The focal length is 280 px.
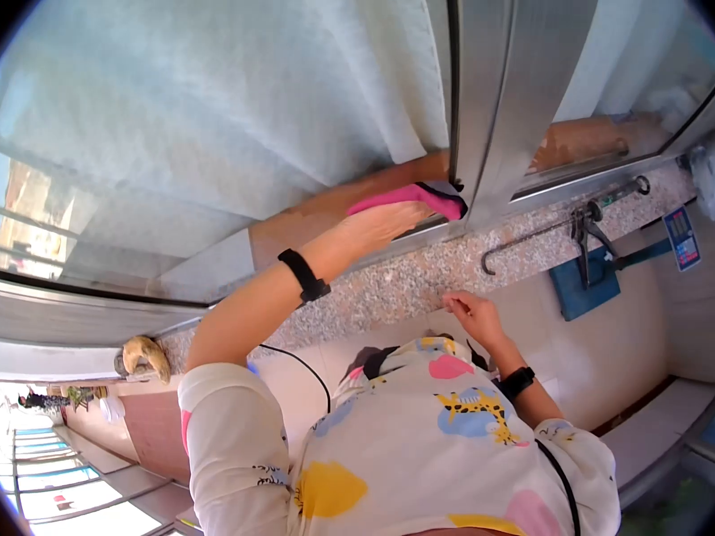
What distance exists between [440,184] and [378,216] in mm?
87

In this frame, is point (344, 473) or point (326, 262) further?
point (326, 262)

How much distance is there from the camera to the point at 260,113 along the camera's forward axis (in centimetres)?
37.0

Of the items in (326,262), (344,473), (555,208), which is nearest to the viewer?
(344,473)

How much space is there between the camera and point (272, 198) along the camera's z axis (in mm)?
644

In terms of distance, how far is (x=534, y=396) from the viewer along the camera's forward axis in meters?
0.335

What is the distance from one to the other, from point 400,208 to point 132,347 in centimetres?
95.1

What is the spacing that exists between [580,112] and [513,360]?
64.0 centimetres

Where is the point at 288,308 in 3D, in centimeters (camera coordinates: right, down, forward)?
(-8.1, 4.7, 31.2)

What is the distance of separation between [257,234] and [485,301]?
22.25 inches

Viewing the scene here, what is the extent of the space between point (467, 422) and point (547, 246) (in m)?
0.444

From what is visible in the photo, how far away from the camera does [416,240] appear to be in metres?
0.563

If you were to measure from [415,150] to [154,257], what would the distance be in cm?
75.0

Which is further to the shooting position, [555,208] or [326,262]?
[555,208]

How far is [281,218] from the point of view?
2.374 feet

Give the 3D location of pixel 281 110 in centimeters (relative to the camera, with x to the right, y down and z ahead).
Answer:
(-12.9, -26.6, 39.7)

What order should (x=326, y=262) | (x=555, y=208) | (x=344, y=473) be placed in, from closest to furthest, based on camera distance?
(x=344, y=473) < (x=326, y=262) < (x=555, y=208)

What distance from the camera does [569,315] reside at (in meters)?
1.057

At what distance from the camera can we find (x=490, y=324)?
1.348ft

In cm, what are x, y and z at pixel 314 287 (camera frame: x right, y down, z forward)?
(-5.3, 2.4, 33.5)

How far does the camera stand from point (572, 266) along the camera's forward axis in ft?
3.501

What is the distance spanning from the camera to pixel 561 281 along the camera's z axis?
106.1 cm
